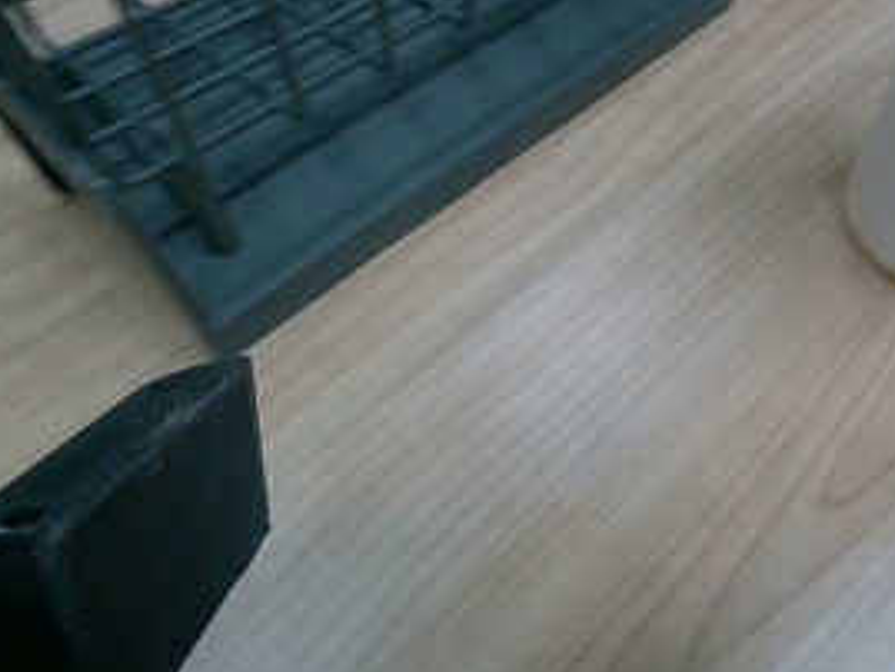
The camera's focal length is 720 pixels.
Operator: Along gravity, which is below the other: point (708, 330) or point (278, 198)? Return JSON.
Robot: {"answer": "point (708, 330)"}
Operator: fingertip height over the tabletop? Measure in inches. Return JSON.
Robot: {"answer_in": 2.3}
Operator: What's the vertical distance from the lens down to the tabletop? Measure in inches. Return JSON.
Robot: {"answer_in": 6.1}
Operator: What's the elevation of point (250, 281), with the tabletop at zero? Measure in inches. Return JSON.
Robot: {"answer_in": 0.6}
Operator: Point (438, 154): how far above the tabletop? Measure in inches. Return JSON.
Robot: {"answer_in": 0.6}
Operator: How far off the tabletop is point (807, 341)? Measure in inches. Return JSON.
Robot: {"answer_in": 0.0}
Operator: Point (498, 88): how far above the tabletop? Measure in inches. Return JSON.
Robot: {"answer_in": 0.7}
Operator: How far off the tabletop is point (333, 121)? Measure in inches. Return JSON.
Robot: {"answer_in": 1.0}
